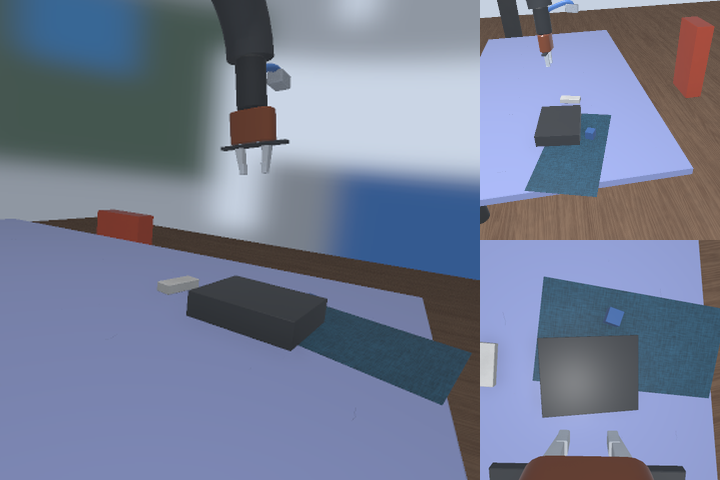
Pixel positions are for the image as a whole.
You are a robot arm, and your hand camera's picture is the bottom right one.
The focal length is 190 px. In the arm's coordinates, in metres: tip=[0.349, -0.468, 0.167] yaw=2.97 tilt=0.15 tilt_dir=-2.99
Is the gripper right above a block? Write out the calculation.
Block: at (613, 317)
Going straight down, the gripper lands at: (575, 383)
Offset right in the image ≈ 0.074 m
Offset up in the image ≈ 0.129 m
Image right, in the arm's axes = (cos(yaw), sin(yaw)) = (cos(2.97), sin(2.97)) = (-0.985, 0.171)
Image up, in the arm's axes = (-sin(yaw), cos(yaw)) = (-0.171, -0.985)
Move = offset right × image right + offset up × image up = 0.074 × (-0.985, 0.171) + 0.129 × (-0.171, -0.985) = (-0.095, -0.114) m
Target = tip + move = (0.349, -0.468) + (-0.095, -0.114) = (0.254, -0.582) m
Length of the move = √((-0.095)² + (-0.114)²) = 0.148 m
Lined up (within 0.02 m)? 0.148 ≥ 0.02, so no
